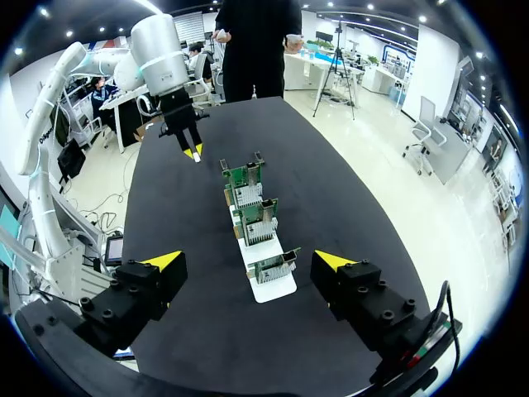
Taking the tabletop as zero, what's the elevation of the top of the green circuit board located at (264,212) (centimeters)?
about 14.6 cm
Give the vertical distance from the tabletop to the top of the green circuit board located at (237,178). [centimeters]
about 14.7 cm
